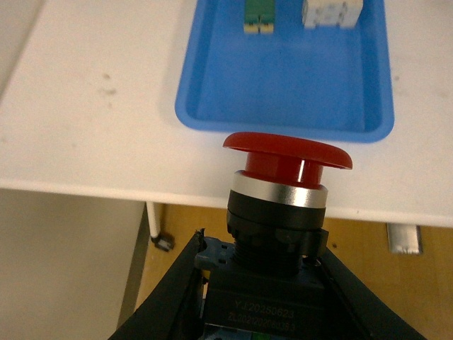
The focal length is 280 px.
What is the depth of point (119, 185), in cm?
37.0
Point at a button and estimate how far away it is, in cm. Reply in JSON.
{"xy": [283, 205], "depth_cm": 7.5}
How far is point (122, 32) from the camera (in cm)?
46.8
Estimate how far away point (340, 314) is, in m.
0.07
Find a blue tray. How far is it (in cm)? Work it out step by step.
Position in the image: (283, 93)
Opposite edges: (182, 71), (389, 71)
Apparent size = 389 - 182 = 207 px
Real size ≈ 26.9 cm
Depth = focal length × real size / apparent size = 280 × 26.9 / 207 = 36.4 cm
